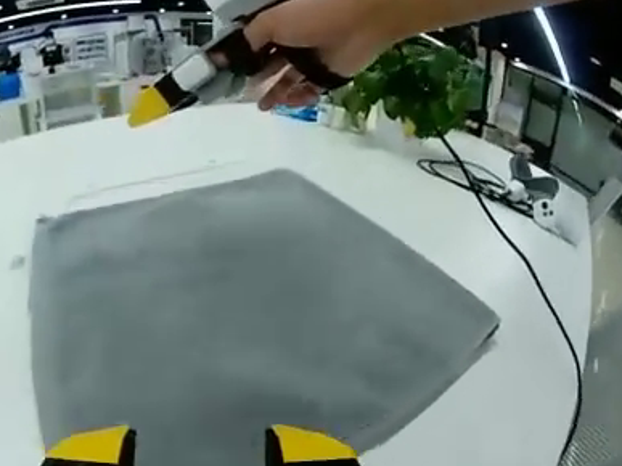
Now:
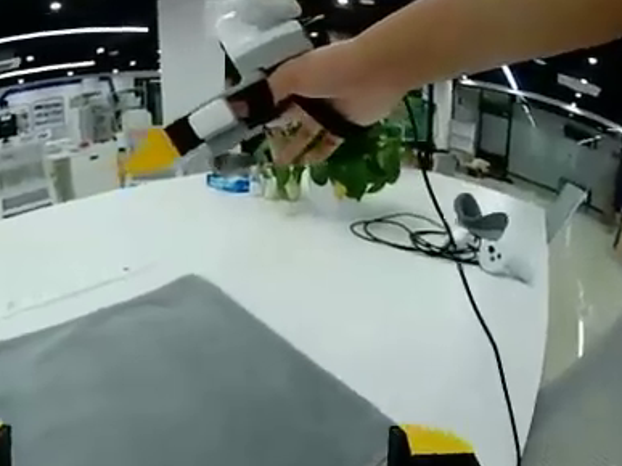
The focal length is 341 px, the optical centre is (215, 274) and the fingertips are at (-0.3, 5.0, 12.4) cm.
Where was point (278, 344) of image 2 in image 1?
[378, 231]
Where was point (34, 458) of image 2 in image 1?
[136, 313]
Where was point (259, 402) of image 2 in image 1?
[370, 274]
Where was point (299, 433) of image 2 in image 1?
[412, 304]
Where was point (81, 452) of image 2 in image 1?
[193, 305]
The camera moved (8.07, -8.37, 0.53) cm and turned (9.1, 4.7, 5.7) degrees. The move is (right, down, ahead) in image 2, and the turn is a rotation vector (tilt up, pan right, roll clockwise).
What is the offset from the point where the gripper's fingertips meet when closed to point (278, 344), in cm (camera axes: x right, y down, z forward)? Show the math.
Same point in image 1: (378, 231)
Lens distortion: too large to triangulate
Depth ≈ 37.3 cm
Right of the camera ≈ 7.1 cm
Down from the camera ≈ 7.9 cm
From the fingertips = (right, down, depth) - fingertips = (7.1, 7.9, 37.3) - (-0.3, 5.0, 12.4) = (7.4, 2.9, 24.9) cm
Would closing now pinch that exact spot? no
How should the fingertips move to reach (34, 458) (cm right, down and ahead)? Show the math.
Same point in image 1: (136, 313)
Lens distortion: too large to triangulate
Depth ≈ 23.1 cm
Right of the camera ≈ -15.6 cm
Down from the camera ≈ 15.8 cm
From the fingertips = (right, down, depth) - fingertips = (-15.6, 15.8, 23.1) - (-0.3, 5.0, 12.4) = (-15.3, 10.8, 10.7) cm
Would closing now pinch that exact spot? no
